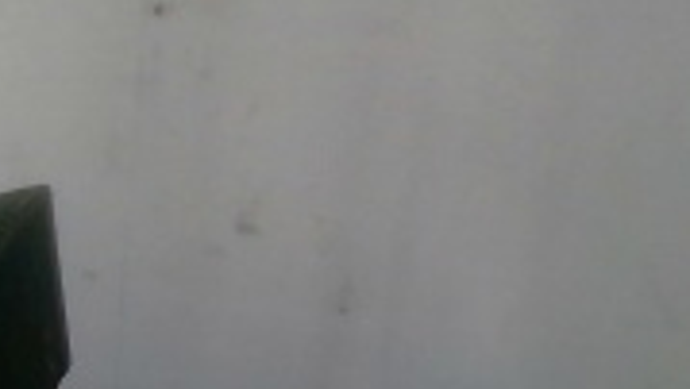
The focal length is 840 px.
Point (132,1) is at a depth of 26.7 cm.
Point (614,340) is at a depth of 27.8 cm.
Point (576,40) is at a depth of 25.9 cm.
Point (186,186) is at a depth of 27.9 cm.
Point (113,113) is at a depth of 27.6 cm.
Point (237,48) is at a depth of 26.7 cm.
